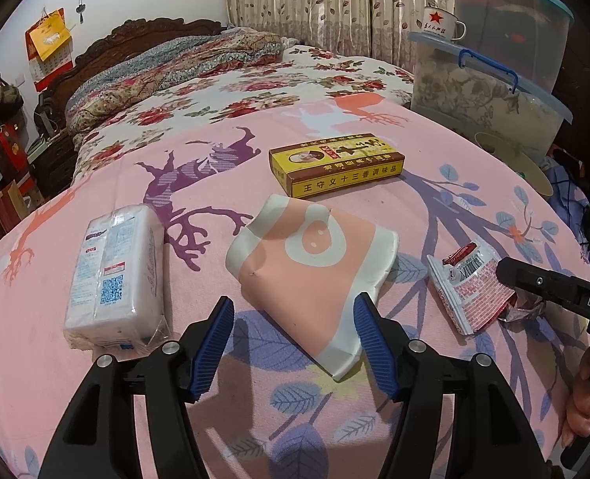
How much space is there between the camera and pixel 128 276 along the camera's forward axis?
0.111 meters

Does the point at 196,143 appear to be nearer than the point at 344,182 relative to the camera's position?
No

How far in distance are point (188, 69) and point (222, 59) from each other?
0.203 metres

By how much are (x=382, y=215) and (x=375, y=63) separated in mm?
1225

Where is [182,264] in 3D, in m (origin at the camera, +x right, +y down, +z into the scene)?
(-0.081, 0.018, 0.160)

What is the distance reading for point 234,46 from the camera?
1106 millimetres

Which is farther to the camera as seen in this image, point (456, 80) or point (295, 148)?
point (456, 80)

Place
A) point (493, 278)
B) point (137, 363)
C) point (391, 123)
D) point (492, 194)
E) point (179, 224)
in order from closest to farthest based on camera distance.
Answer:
point (137, 363) → point (493, 278) → point (179, 224) → point (492, 194) → point (391, 123)

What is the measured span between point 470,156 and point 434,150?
0.067 meters

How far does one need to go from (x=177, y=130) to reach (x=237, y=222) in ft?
1.607

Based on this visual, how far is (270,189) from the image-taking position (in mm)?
215

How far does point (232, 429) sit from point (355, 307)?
9.1cm

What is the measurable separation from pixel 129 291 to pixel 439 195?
0.886 ft

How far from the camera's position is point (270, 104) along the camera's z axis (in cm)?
58.8

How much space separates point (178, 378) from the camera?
0.202 ft

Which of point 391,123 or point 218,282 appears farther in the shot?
point 391,123

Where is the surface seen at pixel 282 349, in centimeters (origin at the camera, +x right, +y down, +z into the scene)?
(-0.7, 6.0, 12.2)

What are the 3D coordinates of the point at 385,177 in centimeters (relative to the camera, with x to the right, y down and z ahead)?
(9.3, -6.4, 22.9)

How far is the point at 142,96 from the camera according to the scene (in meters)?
0.866

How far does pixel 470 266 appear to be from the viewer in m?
0.141

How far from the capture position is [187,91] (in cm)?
84.1

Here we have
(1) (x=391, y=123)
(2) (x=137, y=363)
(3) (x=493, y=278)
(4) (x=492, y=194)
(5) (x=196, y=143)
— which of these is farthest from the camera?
(1) (x=391, y=123)

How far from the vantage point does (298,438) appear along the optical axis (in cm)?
9.0
